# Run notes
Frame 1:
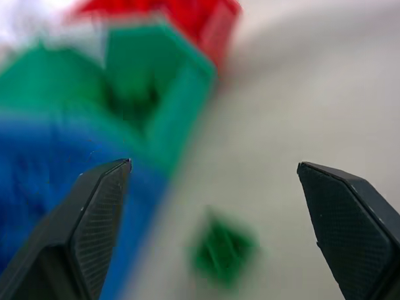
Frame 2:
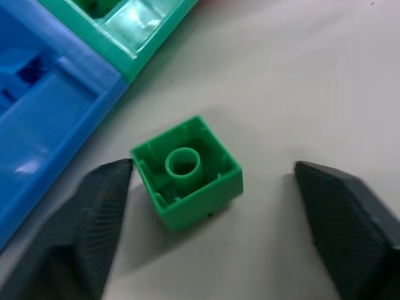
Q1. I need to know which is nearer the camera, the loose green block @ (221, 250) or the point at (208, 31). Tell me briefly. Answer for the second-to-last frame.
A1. The loose green block @ (221, 250) is closest.

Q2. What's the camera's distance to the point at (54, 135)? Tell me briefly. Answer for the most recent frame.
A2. 10.0 cm or so.

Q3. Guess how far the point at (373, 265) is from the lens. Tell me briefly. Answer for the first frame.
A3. 6.1 cm from the camera.

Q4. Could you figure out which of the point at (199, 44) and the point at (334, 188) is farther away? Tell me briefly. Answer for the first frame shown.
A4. The point at (199, 44) is deeper.

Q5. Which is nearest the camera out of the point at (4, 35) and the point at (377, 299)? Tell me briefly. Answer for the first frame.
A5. The point at (377, 299), by the look of it.

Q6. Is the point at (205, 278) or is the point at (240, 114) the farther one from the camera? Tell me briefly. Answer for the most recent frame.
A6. The point at (240, 114) is deeper.

